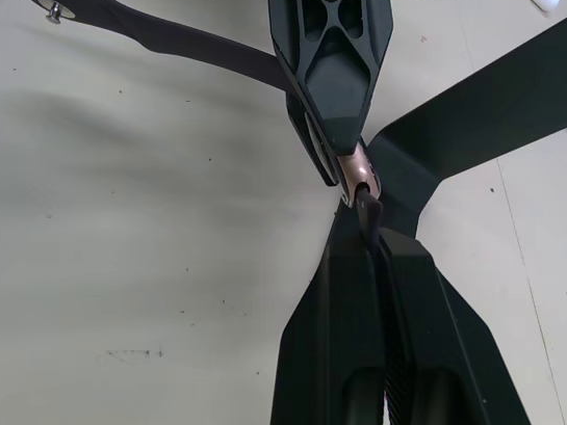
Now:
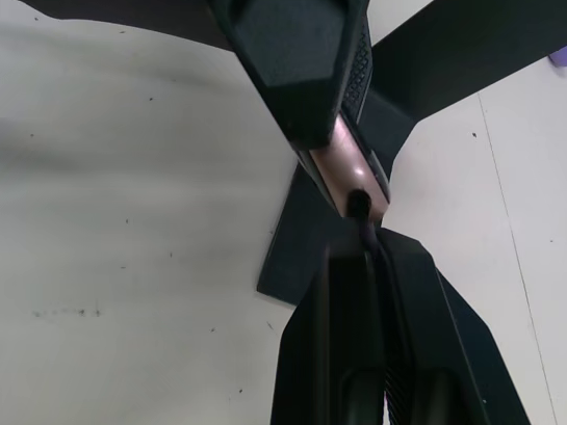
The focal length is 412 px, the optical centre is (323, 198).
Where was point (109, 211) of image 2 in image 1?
[173, 260]
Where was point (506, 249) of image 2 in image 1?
[524, 301]
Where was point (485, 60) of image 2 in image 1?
[507, 131]
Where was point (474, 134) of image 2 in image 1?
[492, 190]
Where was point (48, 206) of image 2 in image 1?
[122, 255]
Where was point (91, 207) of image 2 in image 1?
[158, 256]
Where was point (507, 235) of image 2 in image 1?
[524, 286]
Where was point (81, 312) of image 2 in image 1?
[147, 352]
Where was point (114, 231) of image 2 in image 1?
[177, 278]
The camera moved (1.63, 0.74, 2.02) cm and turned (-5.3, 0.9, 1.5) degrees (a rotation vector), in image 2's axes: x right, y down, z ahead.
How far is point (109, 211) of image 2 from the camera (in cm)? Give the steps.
In image 1: (173, 260)
Lens distortion: small
With the camera's turn undone = (173, 260) rotated by (5.3, -0.9, -1.5) degrees = (168, 226)
Shift in x = 168 - 109 = 59 px
Pixels from centre = 168 - 323 = -155 px
Depth = (focal length * move right - pixels from centre * move ahead) / shift = (412 * 1.63 - (-155) * 2.02) / 59 = (671.56 - (-313.1)) / 59 = 984.66 / 59 = 16.7 cm
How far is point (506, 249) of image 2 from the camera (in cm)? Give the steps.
In image 1: (524, 301)
Lens distortion: small
With the camera's turn undone = (524, 301) rotated by (5.3, -0.9, -1.5) degrees = (515, 256)
Shift in x = 515 - 506 = 9 px, too small to triangulate
Depth: about 30.1 cm
